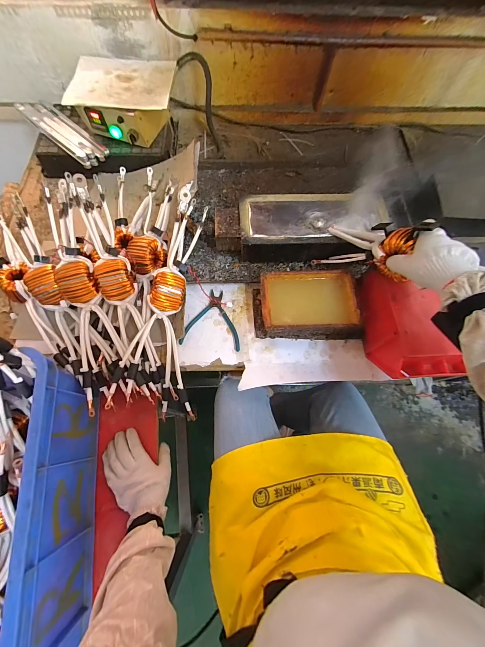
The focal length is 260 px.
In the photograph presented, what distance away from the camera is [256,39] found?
695 millimetres

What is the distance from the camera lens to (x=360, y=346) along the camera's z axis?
0.57 m

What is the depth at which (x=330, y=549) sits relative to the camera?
0.40 m

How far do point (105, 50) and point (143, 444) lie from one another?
3.428 feet

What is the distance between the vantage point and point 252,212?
0.59m

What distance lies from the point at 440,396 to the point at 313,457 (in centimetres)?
139.0

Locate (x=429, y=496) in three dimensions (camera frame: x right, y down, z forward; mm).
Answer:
(921, 853, 1272)

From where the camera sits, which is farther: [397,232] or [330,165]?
[330,165]

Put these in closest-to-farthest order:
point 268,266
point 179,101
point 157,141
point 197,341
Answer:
point 197,341 → point 268,266 → point 157,141 → point 179,101

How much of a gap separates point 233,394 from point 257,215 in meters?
0.40

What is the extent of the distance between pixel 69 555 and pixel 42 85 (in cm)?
120.1

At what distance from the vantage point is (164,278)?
0.52 meters

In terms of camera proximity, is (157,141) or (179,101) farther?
(179,101)

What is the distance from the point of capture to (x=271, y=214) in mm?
589

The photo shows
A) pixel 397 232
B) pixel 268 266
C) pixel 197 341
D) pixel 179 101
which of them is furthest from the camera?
pixel 179 101

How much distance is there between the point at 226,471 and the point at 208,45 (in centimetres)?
105.9

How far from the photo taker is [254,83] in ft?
2.61

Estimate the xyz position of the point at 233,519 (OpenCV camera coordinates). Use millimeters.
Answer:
(-15, 344, 452)

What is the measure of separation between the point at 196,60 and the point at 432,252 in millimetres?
815

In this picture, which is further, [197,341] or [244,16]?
[244,16]

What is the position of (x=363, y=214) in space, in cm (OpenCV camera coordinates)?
(28.4, -25.5, 60.5)

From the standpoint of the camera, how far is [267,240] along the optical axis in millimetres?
563

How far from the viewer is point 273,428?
1.833ft
